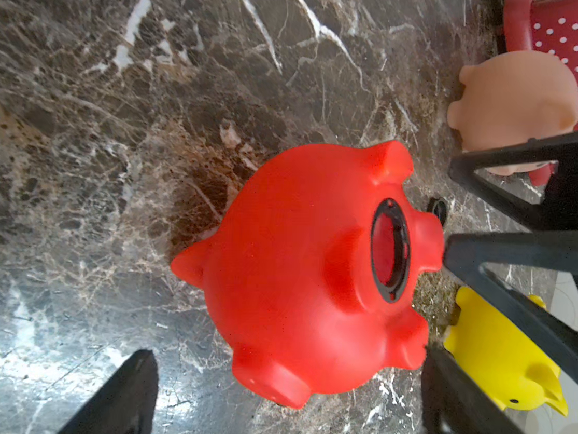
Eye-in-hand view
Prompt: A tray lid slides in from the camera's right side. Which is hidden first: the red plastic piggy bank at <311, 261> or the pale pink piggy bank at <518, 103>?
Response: the pale pink piggy bank

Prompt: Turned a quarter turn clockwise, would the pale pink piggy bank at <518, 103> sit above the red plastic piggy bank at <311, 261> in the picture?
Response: no

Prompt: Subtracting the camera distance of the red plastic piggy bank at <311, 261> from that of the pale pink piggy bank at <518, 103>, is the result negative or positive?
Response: positive

